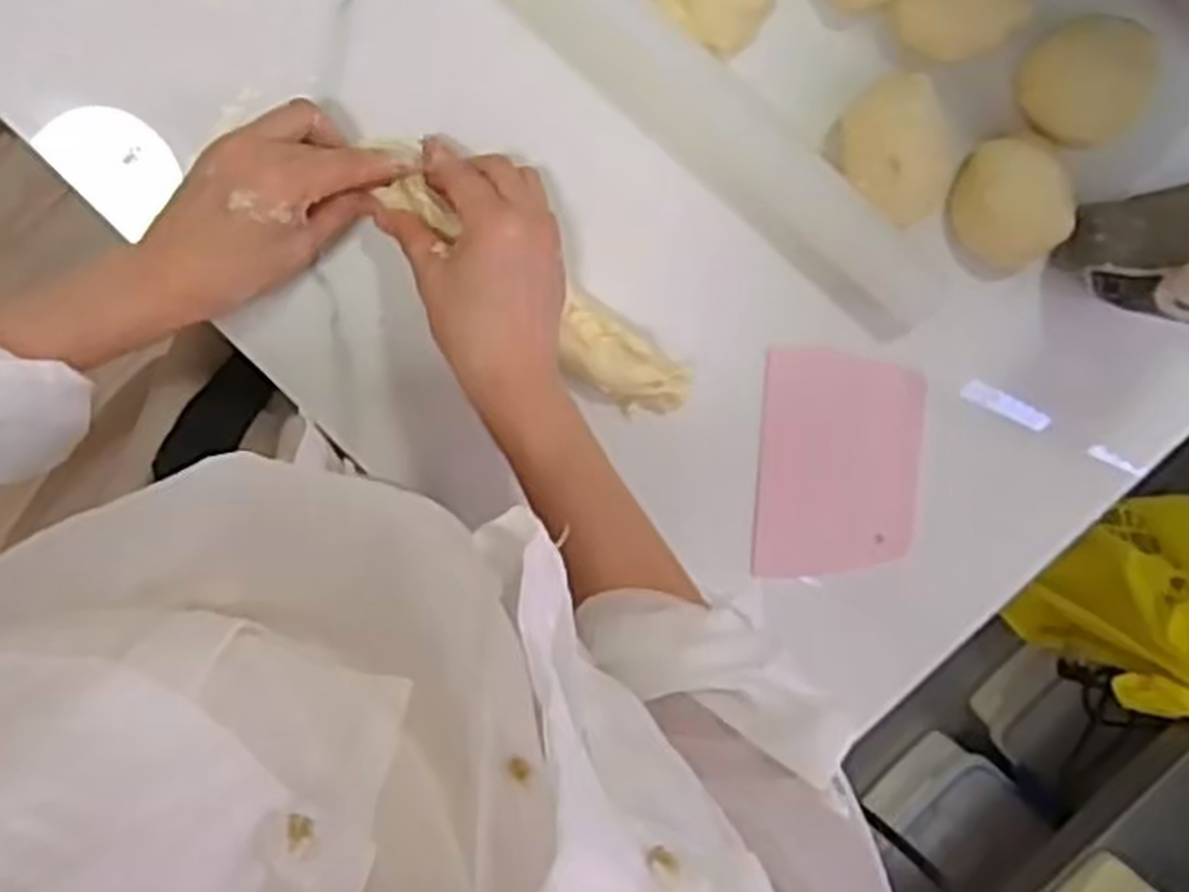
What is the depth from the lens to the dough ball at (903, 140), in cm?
56.2
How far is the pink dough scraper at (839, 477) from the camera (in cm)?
60.2
